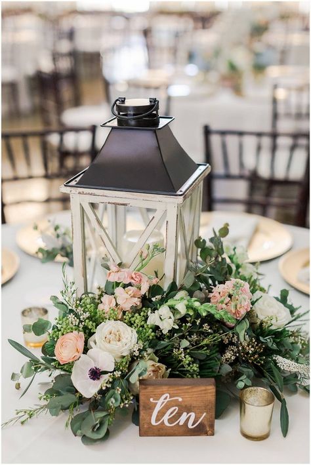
Tell me how far into the scene the white lantern seen at 136,197 sits, measured from the camera. Use feet. Format: JSON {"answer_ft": 4.5}
Can you tell how far the gold charger plate seen at 44,224 is from the camera in feet? Format: JSON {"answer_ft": 6.9}
Say how far the gold charger plate seen at 44,224 is from the white lantern seen at 136,197. Use feet. Format: JSON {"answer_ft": 2.6}
What depth does the camera see the distressed white wood lantern base seen at 117,223 at in feet? Format: JSON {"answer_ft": 5.1}
Report the depth value at the pillar candle inside lantern seen at 149,242. Use feet. Format: JSON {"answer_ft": 5.0}
In this picture, how far from the camera is pixel 91,339 in feet? Format: JSON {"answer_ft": 4.5}
Checking: how far is pixel 250,399 from my camera right now in feet? Format: JSON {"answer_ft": 4.4}
